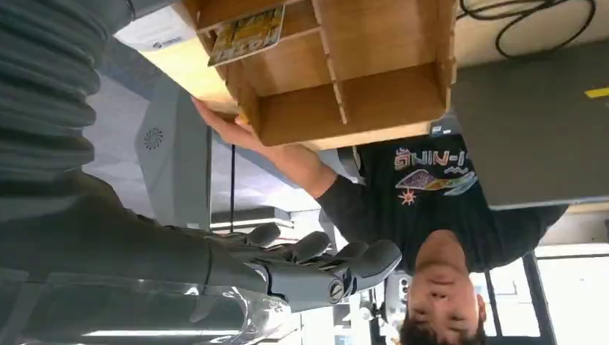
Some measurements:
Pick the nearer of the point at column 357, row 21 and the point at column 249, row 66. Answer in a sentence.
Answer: The closer one is the point at column 357, row 21.
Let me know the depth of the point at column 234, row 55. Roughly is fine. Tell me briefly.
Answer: Estimated at 0.21 m.
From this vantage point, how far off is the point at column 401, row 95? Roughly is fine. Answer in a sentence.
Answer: It's roughly 0.31 m from the lens.
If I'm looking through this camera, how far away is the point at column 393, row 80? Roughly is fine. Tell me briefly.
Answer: About 0.32 m from the camera.
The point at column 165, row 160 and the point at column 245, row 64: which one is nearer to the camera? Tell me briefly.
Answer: Going with the point at column 245, row 64.
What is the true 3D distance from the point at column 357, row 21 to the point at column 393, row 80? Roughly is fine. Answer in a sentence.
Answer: The distance is about 0.07 m.
